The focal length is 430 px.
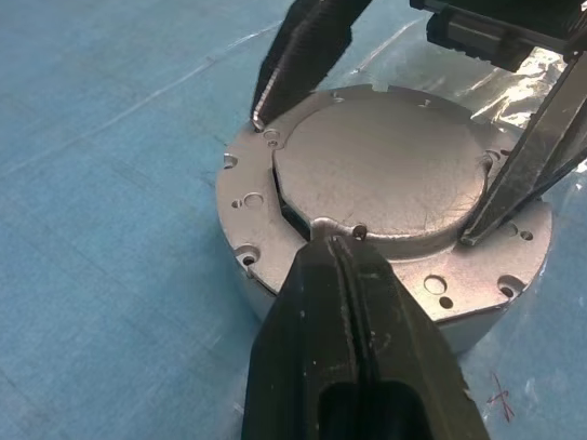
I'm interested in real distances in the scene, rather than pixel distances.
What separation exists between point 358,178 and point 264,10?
0.177 meters

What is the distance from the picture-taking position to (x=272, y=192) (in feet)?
0.391

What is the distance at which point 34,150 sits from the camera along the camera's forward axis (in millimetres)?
179

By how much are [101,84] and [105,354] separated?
0.137 metres

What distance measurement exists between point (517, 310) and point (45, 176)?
0.183 metres

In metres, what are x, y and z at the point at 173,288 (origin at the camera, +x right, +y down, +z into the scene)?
(-0.040, 0.023, 0.142)

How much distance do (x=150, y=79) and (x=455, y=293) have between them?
17.6 cm

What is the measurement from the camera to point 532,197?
109mm

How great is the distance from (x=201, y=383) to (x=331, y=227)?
61 millimetres

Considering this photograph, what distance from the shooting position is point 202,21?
240mm

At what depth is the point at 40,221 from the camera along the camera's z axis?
0.518 ft

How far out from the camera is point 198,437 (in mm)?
116

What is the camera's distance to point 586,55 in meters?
0.109

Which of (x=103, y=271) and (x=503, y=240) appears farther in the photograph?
(x=103, y=271)

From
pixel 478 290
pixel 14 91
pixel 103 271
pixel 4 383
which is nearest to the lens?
pixel 478 290

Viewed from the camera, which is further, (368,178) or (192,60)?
(192,60)

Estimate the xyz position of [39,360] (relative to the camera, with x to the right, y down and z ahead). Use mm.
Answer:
(-78, 43, 128)

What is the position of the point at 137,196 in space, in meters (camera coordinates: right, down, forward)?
(-0.061, -0.009, 0.165)

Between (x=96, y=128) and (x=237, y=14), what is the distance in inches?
4.41

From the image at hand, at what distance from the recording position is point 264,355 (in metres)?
0.065

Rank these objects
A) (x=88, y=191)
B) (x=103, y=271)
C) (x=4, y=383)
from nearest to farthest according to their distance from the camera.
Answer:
1. (x=4, y=383)
2. (x=103, y=271)
3. (x=88, y=191)

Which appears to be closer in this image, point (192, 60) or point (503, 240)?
point (503, 240)

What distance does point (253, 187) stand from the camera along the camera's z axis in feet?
0.396
